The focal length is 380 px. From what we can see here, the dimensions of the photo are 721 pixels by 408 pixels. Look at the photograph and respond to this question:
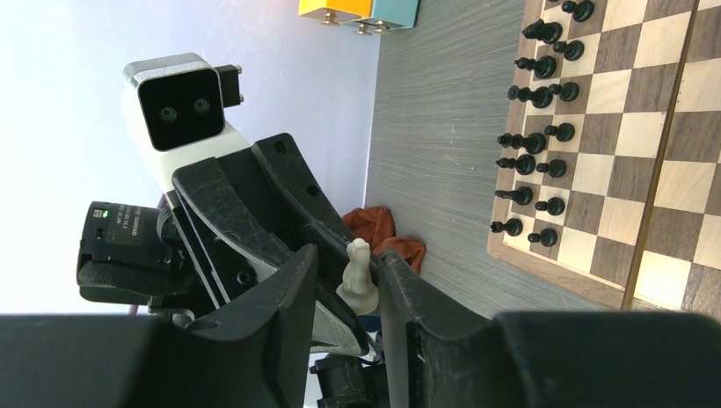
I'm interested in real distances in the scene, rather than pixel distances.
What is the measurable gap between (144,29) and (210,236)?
0.580 metres

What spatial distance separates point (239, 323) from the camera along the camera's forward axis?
7.2cm

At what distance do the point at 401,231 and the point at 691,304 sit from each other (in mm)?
401

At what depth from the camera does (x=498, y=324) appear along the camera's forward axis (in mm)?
38

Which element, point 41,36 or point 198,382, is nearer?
point 198,382

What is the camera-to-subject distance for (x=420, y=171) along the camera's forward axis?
1.855 feet

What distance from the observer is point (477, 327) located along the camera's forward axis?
0.069 meters

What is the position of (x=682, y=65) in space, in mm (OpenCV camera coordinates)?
(205, -88, 244)

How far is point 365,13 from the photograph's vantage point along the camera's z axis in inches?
21.55

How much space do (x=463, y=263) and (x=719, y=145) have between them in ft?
0.922

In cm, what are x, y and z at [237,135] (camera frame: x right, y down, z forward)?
(-7.3, -4.1, 22.7)

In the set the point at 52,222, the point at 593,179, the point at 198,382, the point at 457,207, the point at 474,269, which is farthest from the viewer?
the point at 52,222

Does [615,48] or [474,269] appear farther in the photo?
[474,269]

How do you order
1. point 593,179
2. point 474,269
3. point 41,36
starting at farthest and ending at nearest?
point 41,36
point 474,269
point 593,179

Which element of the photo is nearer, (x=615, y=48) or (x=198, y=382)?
(x=198, y=382)

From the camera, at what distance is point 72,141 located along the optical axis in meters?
0.596

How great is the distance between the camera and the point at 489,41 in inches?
17.36

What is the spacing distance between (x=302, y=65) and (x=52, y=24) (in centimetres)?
38.3

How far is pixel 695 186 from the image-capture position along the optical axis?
0.236 metres

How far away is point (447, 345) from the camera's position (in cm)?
4.6

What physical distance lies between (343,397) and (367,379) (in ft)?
0.185

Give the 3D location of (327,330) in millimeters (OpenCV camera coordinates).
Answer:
(-13, 50, 150)
